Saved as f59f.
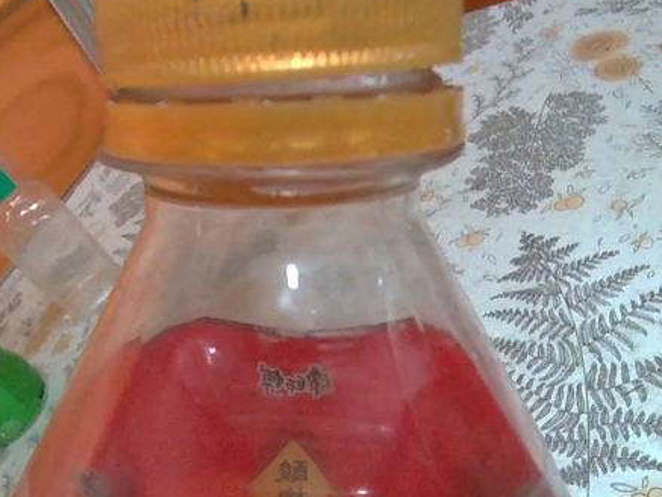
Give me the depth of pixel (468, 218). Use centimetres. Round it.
~38 centimeters.
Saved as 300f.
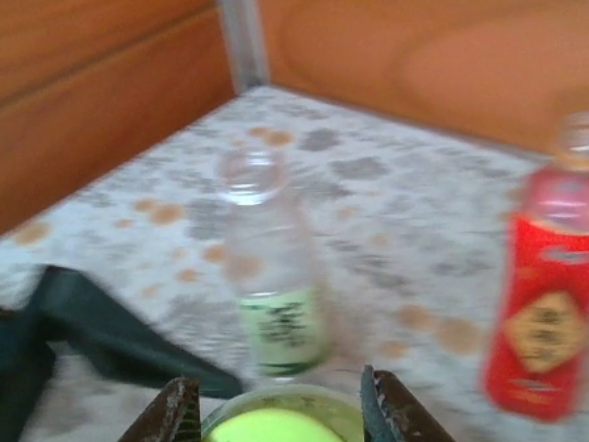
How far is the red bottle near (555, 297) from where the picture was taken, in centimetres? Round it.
~28 centimeters.
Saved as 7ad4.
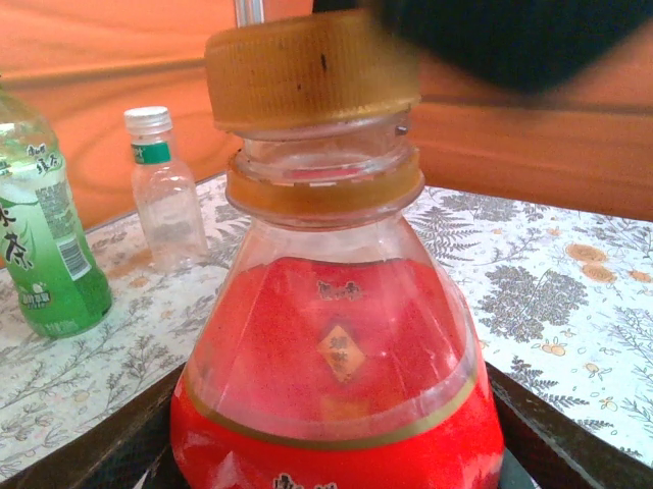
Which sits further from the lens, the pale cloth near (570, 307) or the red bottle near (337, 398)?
The pale cloth.
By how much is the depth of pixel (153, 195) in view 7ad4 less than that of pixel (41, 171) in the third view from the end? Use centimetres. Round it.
33 centimeters.
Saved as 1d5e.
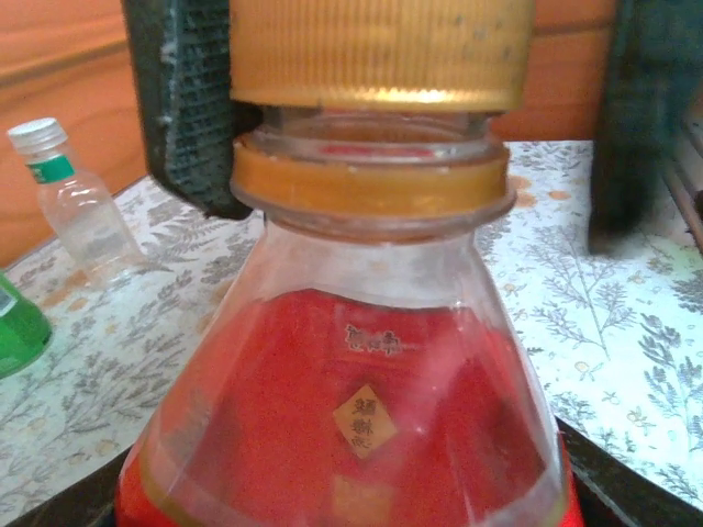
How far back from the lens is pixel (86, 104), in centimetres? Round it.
~64 centimeters.
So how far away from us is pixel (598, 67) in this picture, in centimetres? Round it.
~54 centimeters.
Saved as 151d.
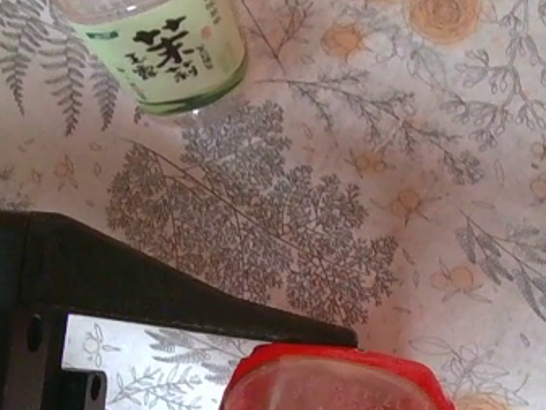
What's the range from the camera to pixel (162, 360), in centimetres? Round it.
~31 centimeters.
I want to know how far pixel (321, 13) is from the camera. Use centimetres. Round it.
~35 centimeters.
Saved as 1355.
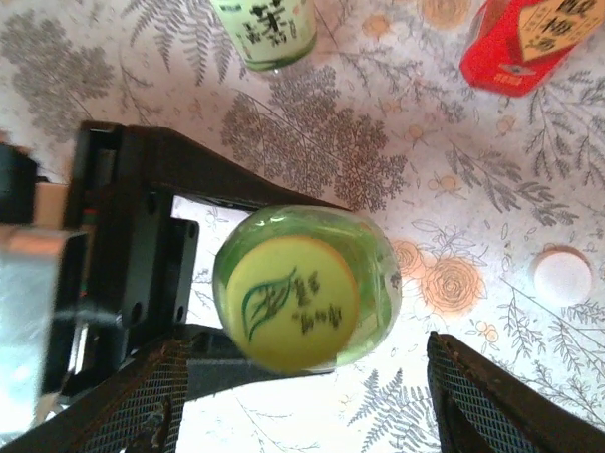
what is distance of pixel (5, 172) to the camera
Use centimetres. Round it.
~8 centimeters.
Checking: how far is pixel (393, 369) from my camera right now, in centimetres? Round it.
~30 centimeters.
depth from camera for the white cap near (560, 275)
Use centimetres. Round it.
~28 centimeters.
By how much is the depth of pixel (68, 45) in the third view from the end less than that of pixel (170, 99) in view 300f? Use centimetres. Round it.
22 centimeters.
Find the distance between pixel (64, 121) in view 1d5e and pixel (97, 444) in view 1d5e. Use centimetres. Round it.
~52 centimeters.
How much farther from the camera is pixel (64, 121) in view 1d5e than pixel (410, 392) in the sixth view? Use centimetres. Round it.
31 centimeters.
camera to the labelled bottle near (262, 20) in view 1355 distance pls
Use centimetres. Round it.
~22 centimeters.
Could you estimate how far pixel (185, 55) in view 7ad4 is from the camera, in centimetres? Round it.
~64 centimeters.
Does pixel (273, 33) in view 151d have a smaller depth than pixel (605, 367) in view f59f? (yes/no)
No.
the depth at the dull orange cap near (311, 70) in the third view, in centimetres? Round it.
~6 centimeters.
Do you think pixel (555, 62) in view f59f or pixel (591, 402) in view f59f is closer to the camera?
Pixel (591, 402) in view f59f.
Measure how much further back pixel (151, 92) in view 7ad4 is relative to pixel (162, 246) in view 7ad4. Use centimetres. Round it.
~19 centimeters.
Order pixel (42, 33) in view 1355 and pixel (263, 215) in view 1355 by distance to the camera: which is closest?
Pixel (263, 215) in view 1355.
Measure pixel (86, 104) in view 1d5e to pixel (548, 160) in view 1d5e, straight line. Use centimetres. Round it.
~66 centimeters.
